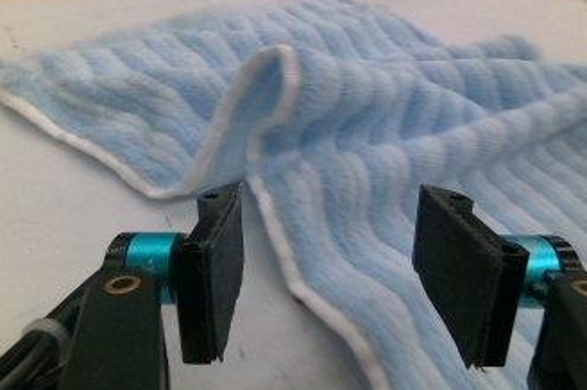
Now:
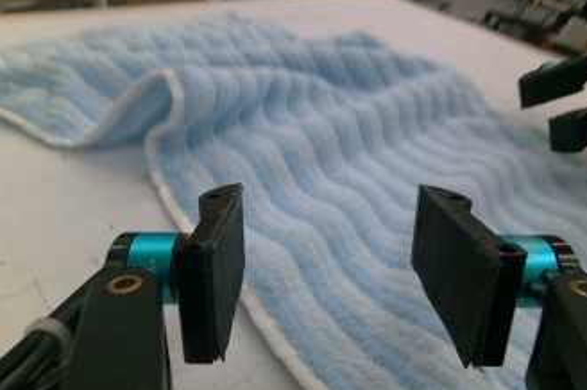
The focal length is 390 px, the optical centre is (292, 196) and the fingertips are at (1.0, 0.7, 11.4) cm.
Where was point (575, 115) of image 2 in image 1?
out of view
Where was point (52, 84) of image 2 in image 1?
[153, 114]
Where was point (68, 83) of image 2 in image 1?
[173, 112]
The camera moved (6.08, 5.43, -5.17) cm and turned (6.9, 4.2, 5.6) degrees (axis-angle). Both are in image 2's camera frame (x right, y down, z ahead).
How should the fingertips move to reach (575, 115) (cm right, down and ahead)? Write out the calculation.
In image 1: out of view, so can't triangulate
Estimated depth ≈ 21.7 cm
Right of the camera ≈ 16.0 cm
Down from the camera ≈ -4.6 cm
Offset = (right, down, depth) - fingertips = (16.0, -4.6, 21.7) - (1.0, 0.7, 11.4) = (15.0, -5.3, 10.3) cm
Is that point where the fingertips would close? no
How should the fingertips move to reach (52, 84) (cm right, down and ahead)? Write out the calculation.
In image 1: (153, 114)
Lens distortion: small
Without the rotation = (153, 114) rotated by (-6.9, -4.2, -5.6) degrees = (117, 176)
Shift in y = 176 - 84 = 92 px
Pixels from centre = 176 - 196 = -20 px
Depth = (focal length × move down - pixels from centre × move ahead) / shift = (390 × 5.43 - (-20) × (-5.17)) / 92 = (2117.7 - 103.4) / 92 = 2014.3 / 92 = 21.9 cm
Right of the camera = (x - centre x) × depth / focal length = (52 - 292) × 21.9 / 390 = -13.5 cm
Down from the camera = (y - centre y) × depth / focal length = (84 - 196) × 21.9 / 390 = -6.3 cm
Offset = (right, down, depth) - fingertips = (-13.5, -6.3, 21.9) - (1.0, 0.7, 11.4) = (-14.5, -7.0, 10.5) cm
Is that point where the fingertips would close? no
